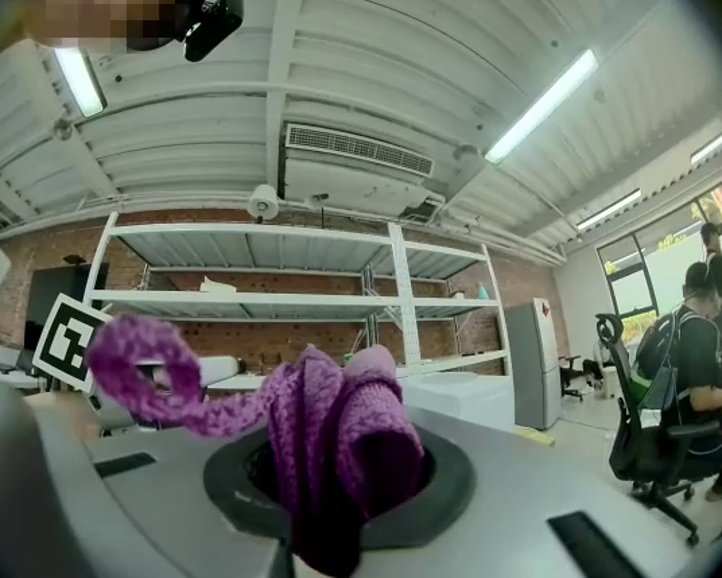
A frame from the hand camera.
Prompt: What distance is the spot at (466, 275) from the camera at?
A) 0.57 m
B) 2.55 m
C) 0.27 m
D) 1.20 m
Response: B

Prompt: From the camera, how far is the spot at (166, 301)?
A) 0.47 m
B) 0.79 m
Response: B

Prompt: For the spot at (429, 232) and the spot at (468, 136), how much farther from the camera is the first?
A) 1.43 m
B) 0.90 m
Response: B

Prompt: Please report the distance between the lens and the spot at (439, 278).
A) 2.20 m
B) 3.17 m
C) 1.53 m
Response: A

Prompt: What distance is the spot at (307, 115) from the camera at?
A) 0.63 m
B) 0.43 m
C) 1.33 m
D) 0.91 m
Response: C

